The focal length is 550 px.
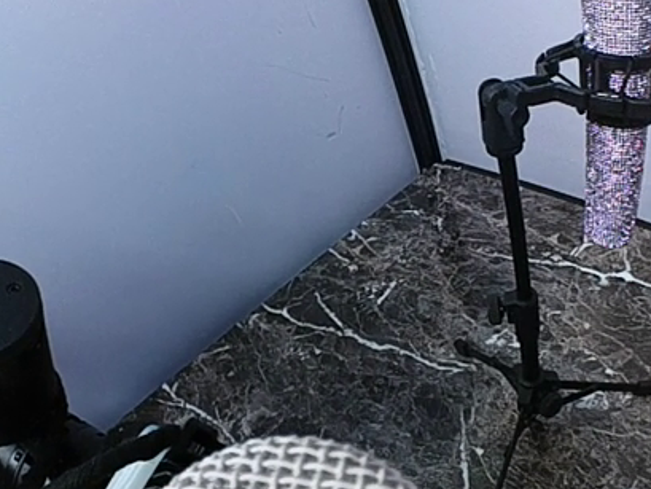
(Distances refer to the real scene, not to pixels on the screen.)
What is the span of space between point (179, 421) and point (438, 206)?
434 millimetres

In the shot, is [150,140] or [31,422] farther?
[150,140]

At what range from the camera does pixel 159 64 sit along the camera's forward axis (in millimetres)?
575

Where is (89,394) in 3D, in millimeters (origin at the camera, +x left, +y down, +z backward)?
(299, 185, -628)

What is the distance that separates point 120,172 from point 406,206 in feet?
1.264

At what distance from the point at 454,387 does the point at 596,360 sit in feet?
0.462

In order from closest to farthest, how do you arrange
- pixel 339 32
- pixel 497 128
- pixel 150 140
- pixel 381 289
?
pixel 497 128 → pixel 150 140 → pixel 381 289 → pixel 339 32

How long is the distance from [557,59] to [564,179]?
1.387 ft

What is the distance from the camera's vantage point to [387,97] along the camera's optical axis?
79.8 cm

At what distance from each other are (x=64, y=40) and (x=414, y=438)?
527mm

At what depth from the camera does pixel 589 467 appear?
0.387m

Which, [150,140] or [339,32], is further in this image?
[339,32]

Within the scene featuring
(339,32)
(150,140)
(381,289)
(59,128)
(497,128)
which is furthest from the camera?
(339,32)

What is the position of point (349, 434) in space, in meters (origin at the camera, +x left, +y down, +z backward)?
(-0.023, 0.179, -0.495)

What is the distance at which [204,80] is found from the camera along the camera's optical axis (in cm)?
61.4

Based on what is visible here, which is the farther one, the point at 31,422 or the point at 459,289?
the point at 459,289

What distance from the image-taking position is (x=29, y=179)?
0.519 meters

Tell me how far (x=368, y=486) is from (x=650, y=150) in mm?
622

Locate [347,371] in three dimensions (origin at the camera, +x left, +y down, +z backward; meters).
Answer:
(-0.024, 0.132, -0.558)

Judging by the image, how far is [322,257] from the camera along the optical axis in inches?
28.55

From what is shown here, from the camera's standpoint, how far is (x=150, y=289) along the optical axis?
64.7 cm

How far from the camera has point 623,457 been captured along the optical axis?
1.254 ft

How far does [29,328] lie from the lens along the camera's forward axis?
17.7cm
